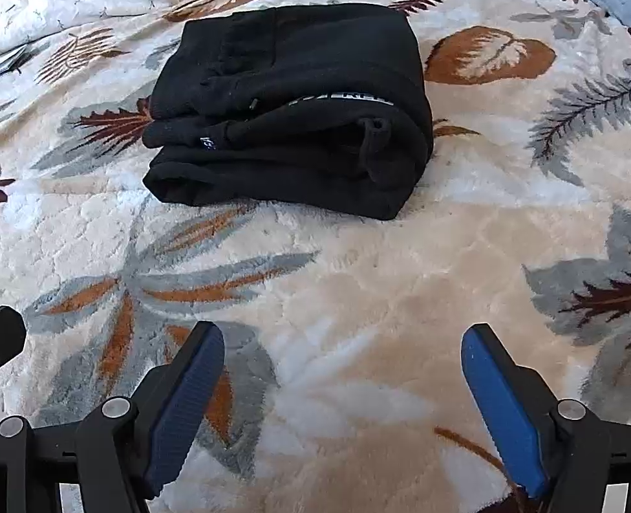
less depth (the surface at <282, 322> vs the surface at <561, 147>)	The surface at <282, 322>.
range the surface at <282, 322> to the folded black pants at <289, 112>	98mm.
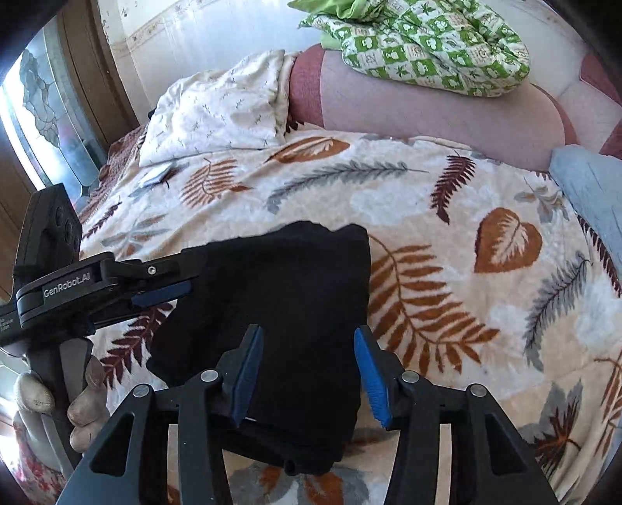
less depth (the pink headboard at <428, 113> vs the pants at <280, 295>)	The pants.
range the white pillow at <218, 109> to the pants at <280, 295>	446mm.
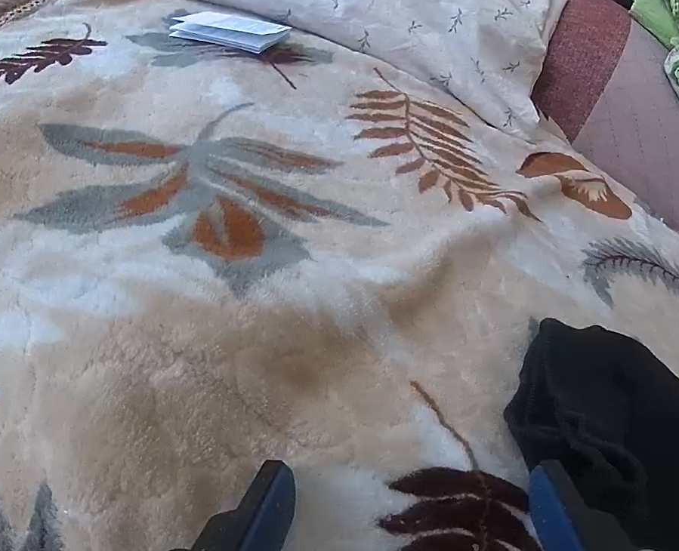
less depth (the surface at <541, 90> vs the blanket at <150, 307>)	The blanket at <150, 307>.
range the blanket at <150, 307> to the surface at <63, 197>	90mm.
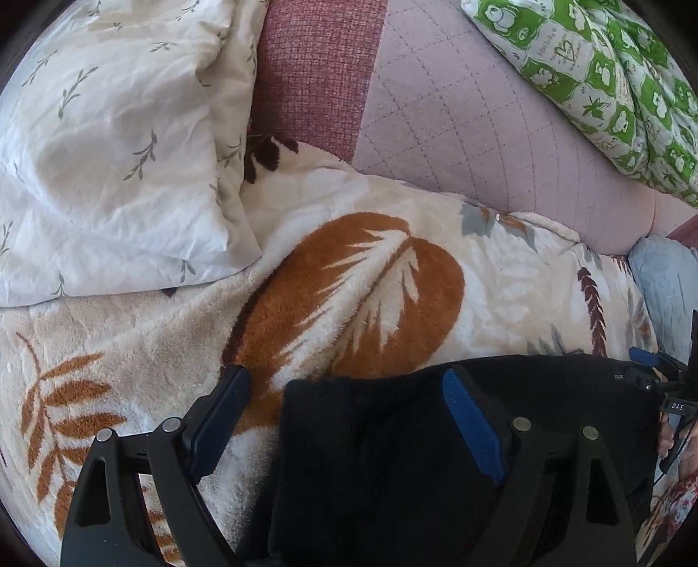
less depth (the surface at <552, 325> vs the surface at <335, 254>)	The surface at <335, 254>.
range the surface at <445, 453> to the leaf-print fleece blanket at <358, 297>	90mm.
